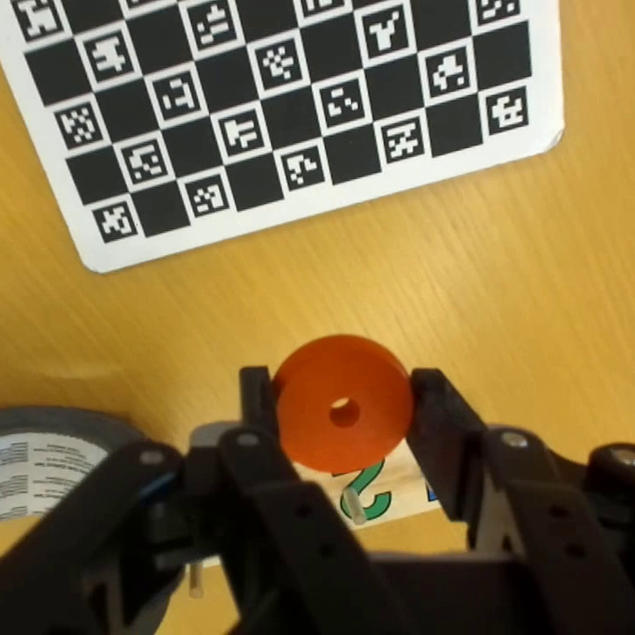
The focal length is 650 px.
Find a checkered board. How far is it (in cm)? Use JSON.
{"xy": [233, 115], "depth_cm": 25.0}
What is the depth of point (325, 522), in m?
0.094
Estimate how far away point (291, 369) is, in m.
0.169
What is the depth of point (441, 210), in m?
0.284
